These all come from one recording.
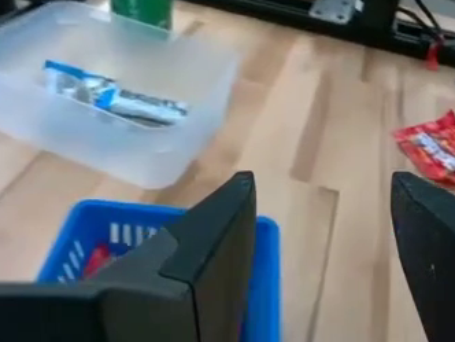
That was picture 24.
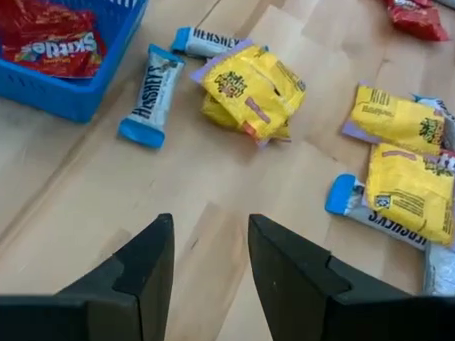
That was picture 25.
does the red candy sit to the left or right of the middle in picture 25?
left
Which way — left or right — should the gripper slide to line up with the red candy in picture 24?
right
